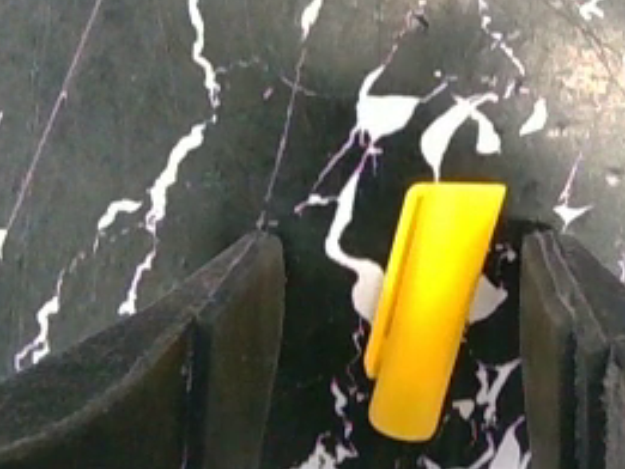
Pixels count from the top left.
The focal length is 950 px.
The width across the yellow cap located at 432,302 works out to 1.4 cm.
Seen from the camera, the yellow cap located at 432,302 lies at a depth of 14.6 cm.
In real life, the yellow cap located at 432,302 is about 4.2 cm long.
